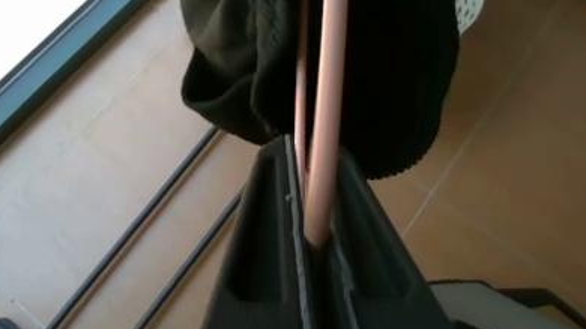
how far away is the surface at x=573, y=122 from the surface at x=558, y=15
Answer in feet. 1.1
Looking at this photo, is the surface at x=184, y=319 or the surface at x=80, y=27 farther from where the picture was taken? surface at x=80, y=27
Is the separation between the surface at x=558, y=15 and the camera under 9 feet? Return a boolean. true
